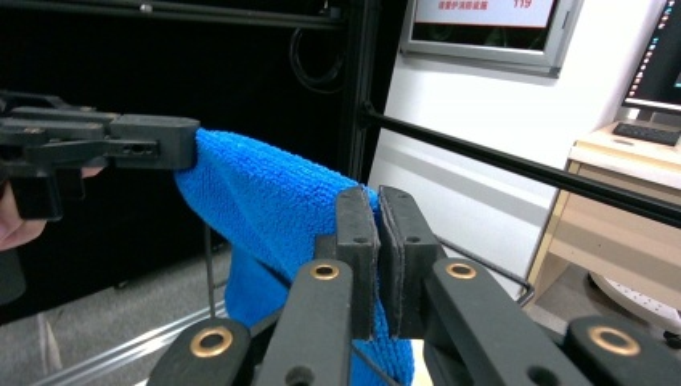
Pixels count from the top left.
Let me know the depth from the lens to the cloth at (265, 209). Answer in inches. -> Around 6.5 inches
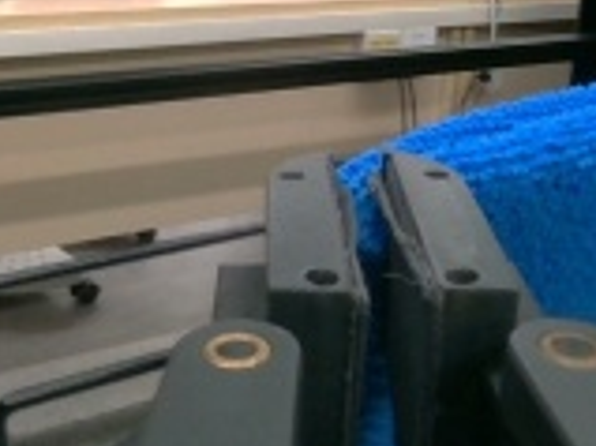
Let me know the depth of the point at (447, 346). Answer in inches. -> Around 3.1 inches
